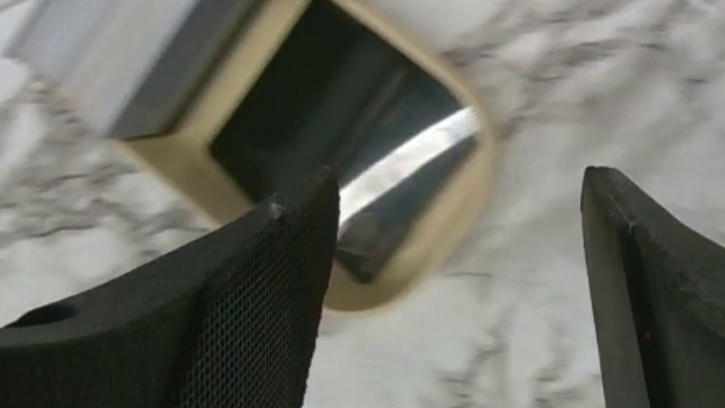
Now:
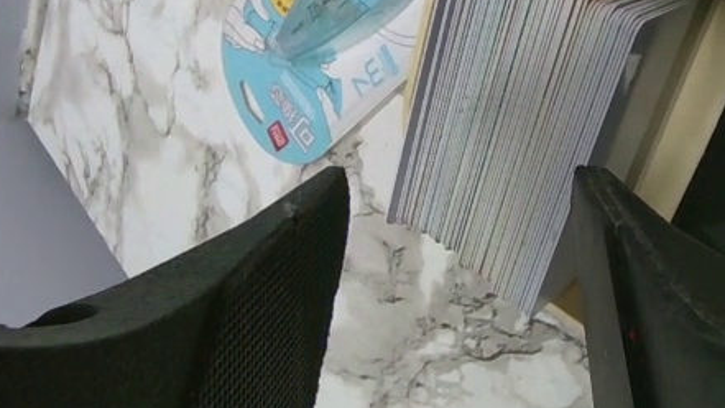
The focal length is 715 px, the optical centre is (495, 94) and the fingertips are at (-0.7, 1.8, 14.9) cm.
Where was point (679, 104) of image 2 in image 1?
[247, 41]
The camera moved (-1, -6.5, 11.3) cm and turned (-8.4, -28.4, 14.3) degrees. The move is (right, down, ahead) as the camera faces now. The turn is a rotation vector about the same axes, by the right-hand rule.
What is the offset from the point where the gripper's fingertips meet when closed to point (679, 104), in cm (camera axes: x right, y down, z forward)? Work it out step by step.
Match in image 1: (247, 41)
Lens distortion: small
With the camera's turn undone = (247, 41) rotated by (8.4, 28.4, -14.3) degrees = (589, -45)
Disparity in y = -45 - 104 = -149 px
Pixels from centre = -45 - 94 = -139 px
Depth = (focal length * move down - pixels from centre * move ahead) / disparity = (715 * (-6.5) - (-139) * 11.3) / (-149) = (-4647.5 - (-1570.7)) / (-149) = -3076.8 / (-149) = 20.6 cm
Right of the camera = (x - centre x) * depth / focal length = (679 - 495) * 20.6 / 715 = 5.3 cm
Down from the camera = (y - centre y) * depth / focal length = (104 - 94) * 20.6 / 715 = 0.3 cm
Offset = (right, down, depth) - fingertips = (5.3, 0.3, 20.6) - (-0.7, 1.8, 14.9) = (6.0, -1.5, 5.7) cm
Would closing now pinch that exact spot? no
